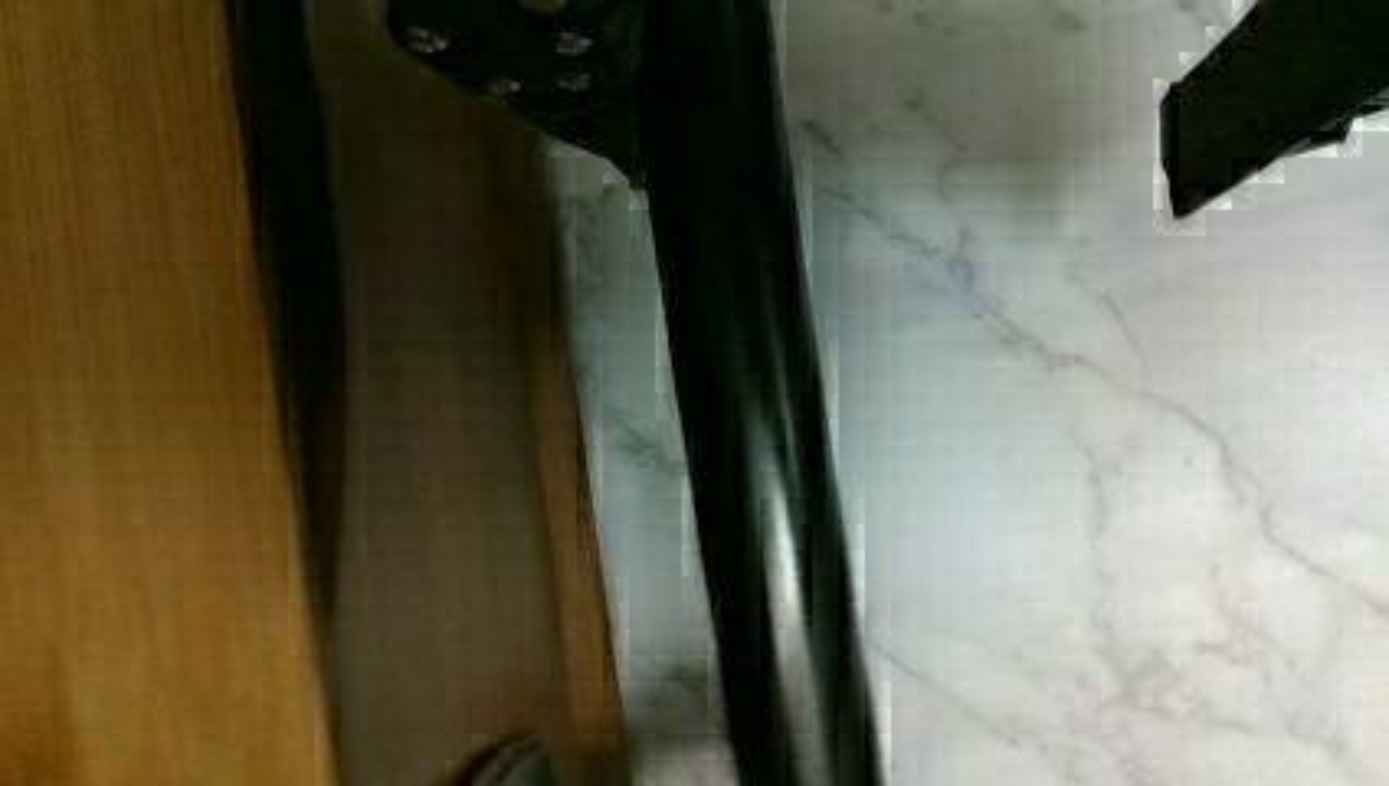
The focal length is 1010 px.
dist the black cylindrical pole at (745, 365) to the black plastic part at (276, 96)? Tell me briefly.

The black cylindrical pole at (745, 365) and the black plastic part at (276, 96) are 0.068 m apart.

